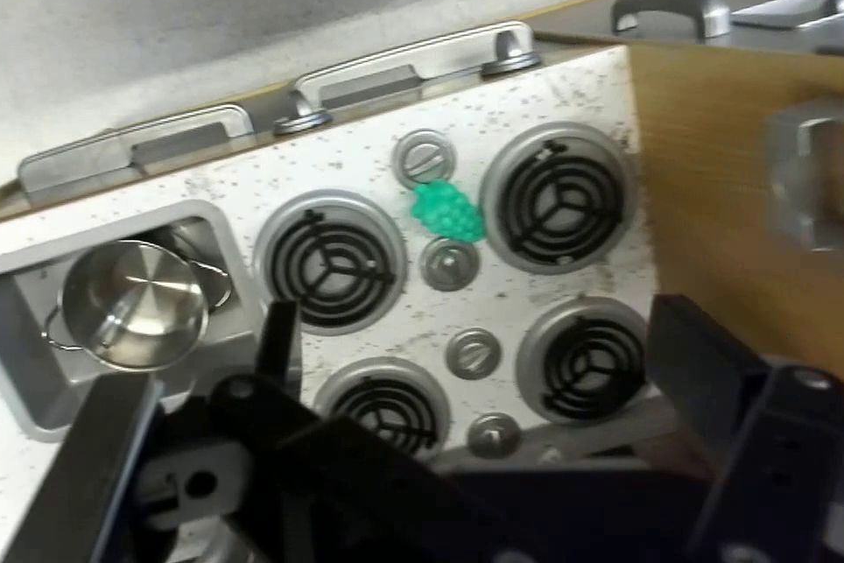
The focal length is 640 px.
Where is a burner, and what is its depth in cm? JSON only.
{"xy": [563, 206], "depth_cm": 52.9}
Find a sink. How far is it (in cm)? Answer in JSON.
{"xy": [5, 344], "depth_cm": 56.7}
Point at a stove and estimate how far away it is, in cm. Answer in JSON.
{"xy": [419, 318], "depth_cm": 57.7}
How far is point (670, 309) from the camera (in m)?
0.15
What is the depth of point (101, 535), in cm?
8.1
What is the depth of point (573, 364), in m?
0.58
